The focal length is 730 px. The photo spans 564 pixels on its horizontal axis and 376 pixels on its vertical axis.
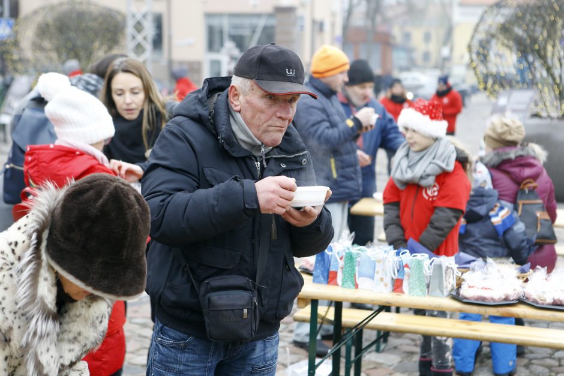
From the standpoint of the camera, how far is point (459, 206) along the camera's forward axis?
4.55m

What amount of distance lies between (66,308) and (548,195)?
439 cm

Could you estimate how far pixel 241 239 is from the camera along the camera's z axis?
8.43 ft

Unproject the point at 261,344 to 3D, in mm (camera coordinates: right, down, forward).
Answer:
(-76, 592, 2744)

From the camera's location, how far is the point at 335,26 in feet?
157

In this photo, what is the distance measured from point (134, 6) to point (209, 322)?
33.5 meters

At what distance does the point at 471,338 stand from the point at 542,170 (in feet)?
6.16

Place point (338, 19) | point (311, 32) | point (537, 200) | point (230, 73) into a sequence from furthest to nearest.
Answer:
point (338, 19)
point (311, 32)
point (230, 73)
point (537, 200)

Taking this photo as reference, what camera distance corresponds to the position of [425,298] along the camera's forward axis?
3.89 metres

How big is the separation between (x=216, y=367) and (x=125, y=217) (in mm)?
1129

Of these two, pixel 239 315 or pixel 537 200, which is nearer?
pixel 239 315

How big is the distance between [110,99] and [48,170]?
140 cm

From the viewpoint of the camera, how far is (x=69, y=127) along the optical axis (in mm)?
3447

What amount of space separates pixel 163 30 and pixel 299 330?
31.4 meters

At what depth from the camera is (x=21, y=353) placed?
183 centimetres

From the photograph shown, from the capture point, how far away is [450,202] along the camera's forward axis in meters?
4.55

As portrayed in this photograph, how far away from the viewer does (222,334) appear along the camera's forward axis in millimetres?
2514

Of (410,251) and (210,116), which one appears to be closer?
(210,116)

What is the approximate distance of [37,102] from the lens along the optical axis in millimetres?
4602

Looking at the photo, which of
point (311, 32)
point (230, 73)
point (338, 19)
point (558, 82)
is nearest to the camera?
point (558, 82)

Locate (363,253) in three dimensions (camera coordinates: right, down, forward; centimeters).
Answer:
(45, 37, 404)

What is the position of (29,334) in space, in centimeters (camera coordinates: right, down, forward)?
(-63, 37, 181)
